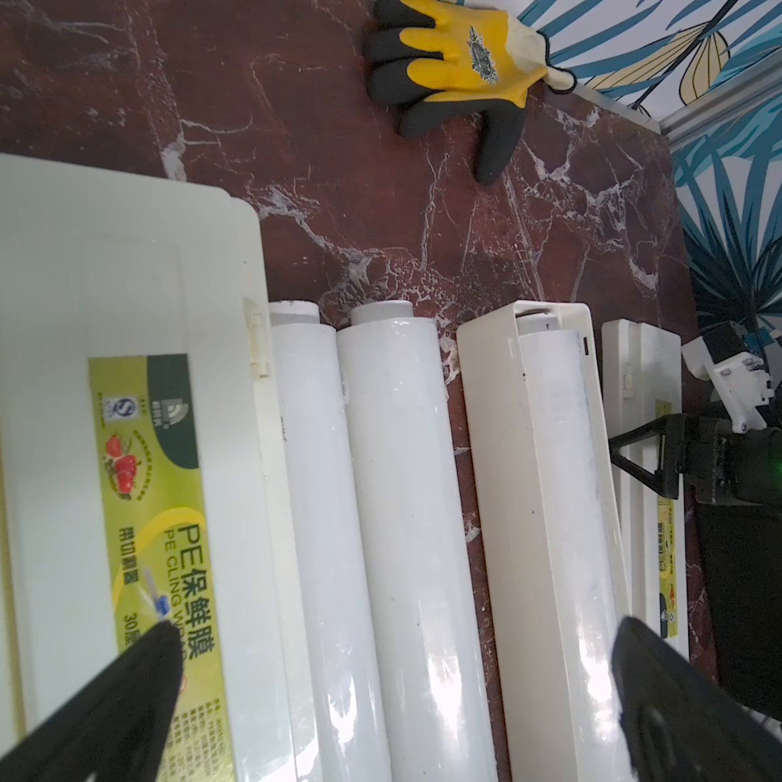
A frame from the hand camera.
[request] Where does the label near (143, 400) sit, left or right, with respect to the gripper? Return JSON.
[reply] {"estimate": "left"}
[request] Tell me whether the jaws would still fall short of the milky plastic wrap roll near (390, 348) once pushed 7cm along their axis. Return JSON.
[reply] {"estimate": true}
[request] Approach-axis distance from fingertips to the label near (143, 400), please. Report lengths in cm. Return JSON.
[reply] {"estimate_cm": 7.0}
